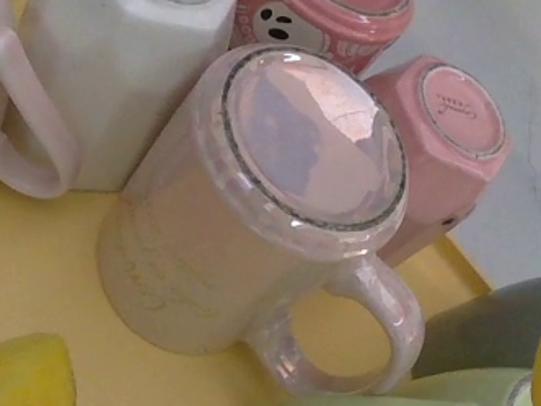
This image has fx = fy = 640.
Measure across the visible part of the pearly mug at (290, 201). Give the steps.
True size ≈ 11.7 cm
Endpoints: (244, 339), (335, 67)
Size in pixels = sqrt((335 - 244)^2 + (339 - 67)^2) = 287 px
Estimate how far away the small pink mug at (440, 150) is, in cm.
27.7
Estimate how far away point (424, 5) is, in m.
0.523
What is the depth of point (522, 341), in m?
0.278
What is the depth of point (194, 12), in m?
0.226
